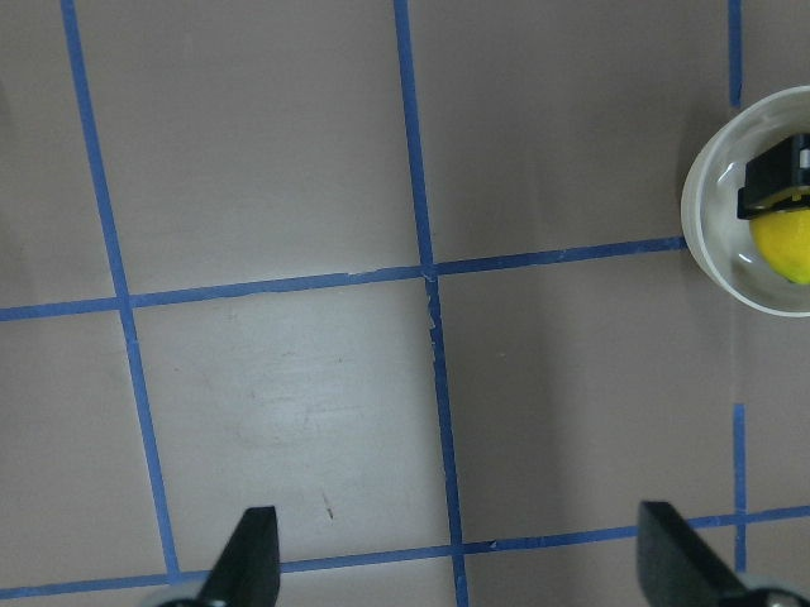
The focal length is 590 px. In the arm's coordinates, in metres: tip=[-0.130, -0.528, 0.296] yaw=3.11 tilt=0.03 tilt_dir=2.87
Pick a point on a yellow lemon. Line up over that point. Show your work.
Yellow lemon: pixel (780, 234)
Going straight down, the gripper lands at: (417, 332)
Error right in the picture ≈ 0.242 m
Error up in the picture ≈ 0.071 m
Picture right, in the arm's axes = (cos(yaw), sin(yaw)) = (cos(3.11), sin(3.11)) = (-1.000, 0.032)
Picture up, in the arm's axes = (-sin(yaw), cos(yaw)) = (-0.032, -1.000)
Move = error right · picture right + error up · picture up = 0.242 · (-1.000, 0.032) + 0.071 · (-0.032, -1.000) = (-0.244, -0.063) m
Target = tip + move = (-0.130, -0.528) + (-0.244, -0.063) = (-0.374, -0.591) m
Distance to move = √((-0.244)² + (-0.063)²) = 0.252 m
Lined up before moving (within 0.02 m)? 0.252 ≥ 0.02, so no
